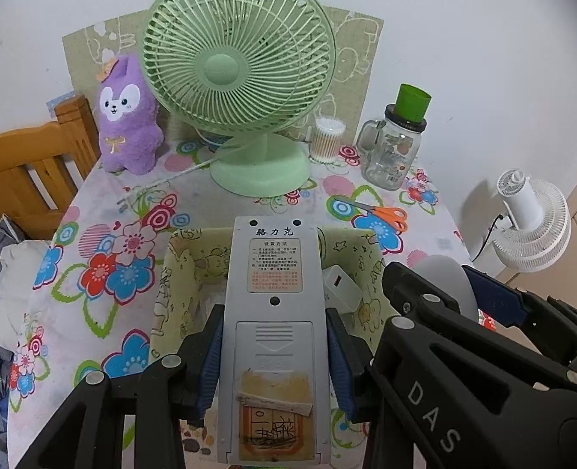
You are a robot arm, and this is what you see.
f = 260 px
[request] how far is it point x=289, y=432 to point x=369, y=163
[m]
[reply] 0.430m
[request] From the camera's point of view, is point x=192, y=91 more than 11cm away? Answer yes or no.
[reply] Yes
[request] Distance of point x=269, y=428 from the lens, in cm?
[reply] 7.8cm
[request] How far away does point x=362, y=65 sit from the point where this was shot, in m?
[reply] 0.402m
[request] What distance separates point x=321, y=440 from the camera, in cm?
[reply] 7.5cm
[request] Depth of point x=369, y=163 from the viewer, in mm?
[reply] 434mm
